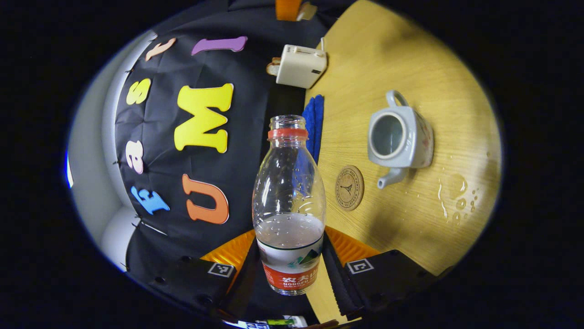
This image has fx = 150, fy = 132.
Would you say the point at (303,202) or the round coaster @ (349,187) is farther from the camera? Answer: round coaster @ (349,187)
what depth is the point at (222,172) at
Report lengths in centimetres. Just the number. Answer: 54.7
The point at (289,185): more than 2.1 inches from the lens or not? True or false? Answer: true
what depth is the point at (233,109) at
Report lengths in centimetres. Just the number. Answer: 49.2
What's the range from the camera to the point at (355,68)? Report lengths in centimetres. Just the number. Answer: 21.1
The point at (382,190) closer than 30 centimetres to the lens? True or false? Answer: true
